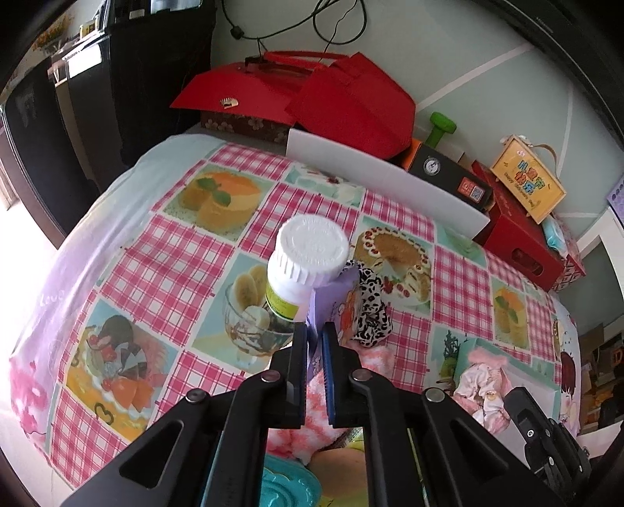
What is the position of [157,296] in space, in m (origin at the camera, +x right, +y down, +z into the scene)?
(-0.159, 0.029, 0.210)

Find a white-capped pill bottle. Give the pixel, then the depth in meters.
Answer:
(304, 265), 0.151 meters

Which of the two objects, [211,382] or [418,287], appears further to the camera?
[418,287]

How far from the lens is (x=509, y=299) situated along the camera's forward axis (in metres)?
0.309

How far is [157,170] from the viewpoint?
0.296 m

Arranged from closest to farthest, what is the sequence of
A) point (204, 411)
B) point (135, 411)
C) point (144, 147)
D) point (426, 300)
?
1. point (204, 411)
2. point (135, 411)
3. point (426, 300)
4. point (144, 147)

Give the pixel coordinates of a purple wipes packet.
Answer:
[335,300]

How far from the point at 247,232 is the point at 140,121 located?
43.9 cm

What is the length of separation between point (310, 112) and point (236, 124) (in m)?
0.262

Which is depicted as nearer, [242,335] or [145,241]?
[242,335]

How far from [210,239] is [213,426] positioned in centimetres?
23.0

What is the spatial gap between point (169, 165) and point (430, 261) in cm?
42.3

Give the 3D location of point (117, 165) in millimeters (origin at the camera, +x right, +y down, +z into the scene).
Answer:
(-604, -321, 513)

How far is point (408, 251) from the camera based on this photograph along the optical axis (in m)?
0.308

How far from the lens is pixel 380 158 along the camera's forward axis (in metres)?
0.365

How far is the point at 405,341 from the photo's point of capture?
0.244 m

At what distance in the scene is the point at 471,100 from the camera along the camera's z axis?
402 mm

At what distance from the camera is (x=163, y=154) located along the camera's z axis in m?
0.318

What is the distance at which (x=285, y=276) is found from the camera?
165 mm
